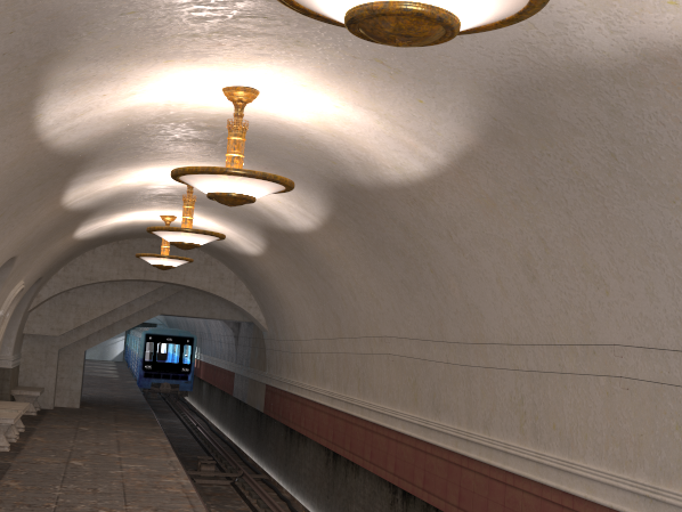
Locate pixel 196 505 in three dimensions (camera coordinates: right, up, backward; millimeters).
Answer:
(-1688, -2922, -11735)

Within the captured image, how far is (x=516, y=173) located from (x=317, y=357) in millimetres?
10861

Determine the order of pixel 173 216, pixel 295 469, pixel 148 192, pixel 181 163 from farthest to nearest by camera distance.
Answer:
1. pixel 295 469
2. pixel 173 216
3. pixel 148 192
4. pixel 181 163

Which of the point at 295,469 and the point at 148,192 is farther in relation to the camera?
the point at 295,469

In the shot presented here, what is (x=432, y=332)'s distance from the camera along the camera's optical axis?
11.3 metres

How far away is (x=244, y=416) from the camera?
2702 cm

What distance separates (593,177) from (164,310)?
19.2 metres

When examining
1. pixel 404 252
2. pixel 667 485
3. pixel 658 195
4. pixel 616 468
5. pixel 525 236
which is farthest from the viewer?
pixel 404 252

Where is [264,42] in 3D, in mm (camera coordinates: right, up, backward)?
(-524, 1446, -6901)

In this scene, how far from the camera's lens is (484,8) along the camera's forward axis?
11.3ft

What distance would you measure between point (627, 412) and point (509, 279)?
1.82 metres

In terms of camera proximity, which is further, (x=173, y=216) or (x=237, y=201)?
(x=173, y=216)

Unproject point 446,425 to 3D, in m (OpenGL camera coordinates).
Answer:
(1.16, -1.86, -11.06)

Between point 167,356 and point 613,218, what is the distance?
1351 inches

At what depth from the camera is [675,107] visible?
5254 millimetres

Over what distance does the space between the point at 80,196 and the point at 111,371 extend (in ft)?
111

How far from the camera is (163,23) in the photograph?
6.27m

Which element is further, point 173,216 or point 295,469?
point 295,469

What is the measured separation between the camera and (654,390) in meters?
6.90

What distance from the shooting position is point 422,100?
7264 mm

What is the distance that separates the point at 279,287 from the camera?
62.3ft

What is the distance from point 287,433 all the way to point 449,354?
10454mm

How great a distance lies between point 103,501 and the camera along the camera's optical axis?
37.8 ft
